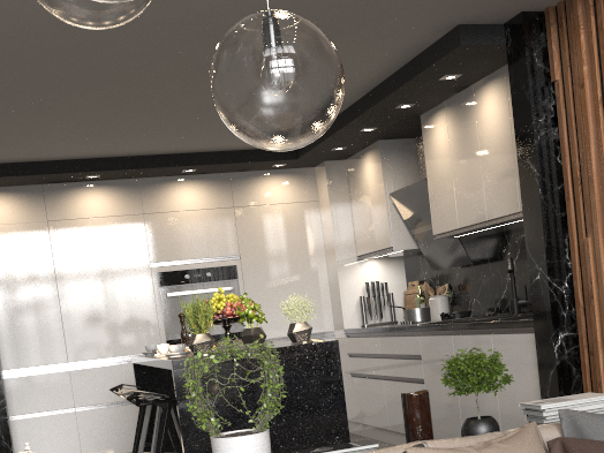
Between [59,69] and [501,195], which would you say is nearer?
[59,69]

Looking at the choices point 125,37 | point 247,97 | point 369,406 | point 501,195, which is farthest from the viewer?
point 369,406

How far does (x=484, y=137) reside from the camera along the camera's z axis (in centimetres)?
603

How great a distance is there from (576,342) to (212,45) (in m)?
2.31

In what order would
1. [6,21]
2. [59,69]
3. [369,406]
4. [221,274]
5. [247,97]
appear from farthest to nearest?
[221,274]
[369,406]
[59,69]
[6,21]
[247,97]

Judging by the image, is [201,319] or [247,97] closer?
[247,97]

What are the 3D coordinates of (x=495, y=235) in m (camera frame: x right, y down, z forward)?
(1.32, 0.06, 6.92)

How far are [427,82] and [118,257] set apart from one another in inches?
135

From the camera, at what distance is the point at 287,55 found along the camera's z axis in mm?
1767

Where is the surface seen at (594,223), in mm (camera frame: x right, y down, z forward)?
(1375, -23, 4726)

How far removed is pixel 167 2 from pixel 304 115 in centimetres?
283

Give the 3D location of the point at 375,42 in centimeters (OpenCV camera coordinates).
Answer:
(38, -93, 539)

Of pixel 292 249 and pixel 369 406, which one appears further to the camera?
pixel 292 249

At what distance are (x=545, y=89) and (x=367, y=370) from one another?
11.4 feet

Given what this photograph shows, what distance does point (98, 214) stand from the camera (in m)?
8.37

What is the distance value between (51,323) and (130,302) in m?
0.63

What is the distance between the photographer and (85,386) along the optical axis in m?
8.18

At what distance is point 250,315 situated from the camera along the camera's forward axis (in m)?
5.46

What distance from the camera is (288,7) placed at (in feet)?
15.4

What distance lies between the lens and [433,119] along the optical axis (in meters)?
6.75

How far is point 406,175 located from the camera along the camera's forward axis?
7829 millimetres

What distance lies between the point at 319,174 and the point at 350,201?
378 millimetres

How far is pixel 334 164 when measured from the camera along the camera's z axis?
28.2ft
